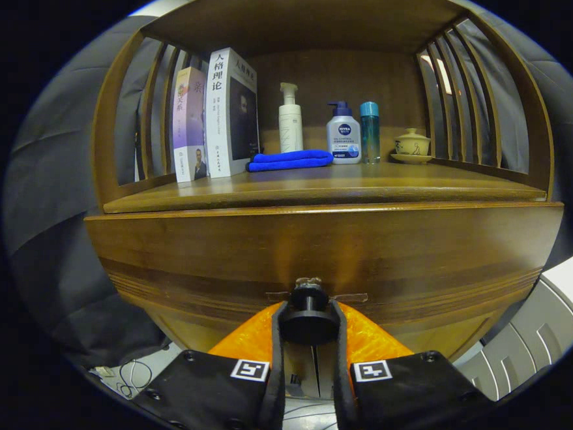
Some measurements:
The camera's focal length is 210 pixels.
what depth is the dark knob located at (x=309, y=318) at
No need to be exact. 4 inches
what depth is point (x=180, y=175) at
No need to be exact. 12 inches
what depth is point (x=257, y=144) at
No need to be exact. 17 inches
